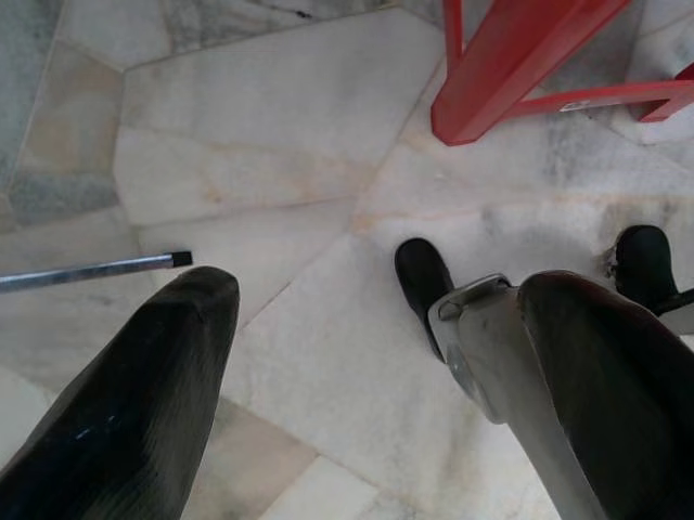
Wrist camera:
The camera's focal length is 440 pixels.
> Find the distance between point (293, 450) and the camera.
Point (293, 450) lies at roughly 66.5 cm from the camera.
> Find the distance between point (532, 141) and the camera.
Point (532, 141) lies at roughly 62.3 cm from the camera.
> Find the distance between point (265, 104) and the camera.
Point (265, 104) lies at roughly 63.8 cm from the camera.
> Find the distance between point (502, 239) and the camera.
Point (502, 239) lies at roughly 63.5 cm from the camera.
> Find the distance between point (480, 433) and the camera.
Point (480, 433) lies at roughly 64.8 cm from the camera.
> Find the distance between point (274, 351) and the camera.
Point (274, 351) lies at roughly 65.7 cm from the camera.
